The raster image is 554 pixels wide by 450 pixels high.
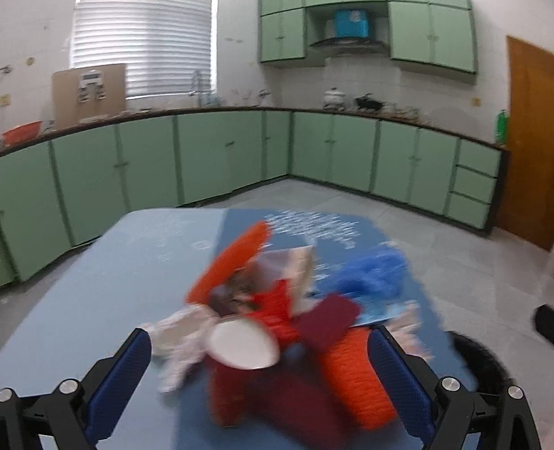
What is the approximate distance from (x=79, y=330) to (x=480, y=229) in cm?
243.7

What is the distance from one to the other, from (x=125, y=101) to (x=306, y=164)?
1798 mm

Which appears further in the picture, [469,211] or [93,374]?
[469,211]

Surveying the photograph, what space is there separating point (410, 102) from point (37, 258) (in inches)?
127.20

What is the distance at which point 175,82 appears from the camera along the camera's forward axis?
2.013 metres

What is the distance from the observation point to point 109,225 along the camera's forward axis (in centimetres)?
146.4

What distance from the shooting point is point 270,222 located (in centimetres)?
54.8

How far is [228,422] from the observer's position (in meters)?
0.169

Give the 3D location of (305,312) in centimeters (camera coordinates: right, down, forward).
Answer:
(2.7, 8.3, 24.3)

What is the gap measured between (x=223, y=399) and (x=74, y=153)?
1.591 m

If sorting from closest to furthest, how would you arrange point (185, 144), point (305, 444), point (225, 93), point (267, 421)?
point (305, 444)
point (267, 421)
point (185, 144)
point (225, 93)

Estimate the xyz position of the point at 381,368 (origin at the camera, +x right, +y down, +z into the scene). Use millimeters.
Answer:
(43, 56, 89)

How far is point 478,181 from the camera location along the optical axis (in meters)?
1.645

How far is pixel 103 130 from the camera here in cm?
126.8

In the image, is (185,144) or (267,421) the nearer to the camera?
(267,421)

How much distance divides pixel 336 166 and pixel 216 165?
112.3 centimetres

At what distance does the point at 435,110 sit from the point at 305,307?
2652 millimetres

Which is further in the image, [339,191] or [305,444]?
[339,191]

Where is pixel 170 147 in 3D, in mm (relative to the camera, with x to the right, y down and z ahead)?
(-719, -542, 1674)

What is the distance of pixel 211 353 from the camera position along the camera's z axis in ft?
0.524

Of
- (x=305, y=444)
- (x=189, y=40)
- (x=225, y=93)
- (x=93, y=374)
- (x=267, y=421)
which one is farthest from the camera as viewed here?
(x=225, y=93)

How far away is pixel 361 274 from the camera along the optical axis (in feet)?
0.959

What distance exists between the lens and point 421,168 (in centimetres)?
195.2
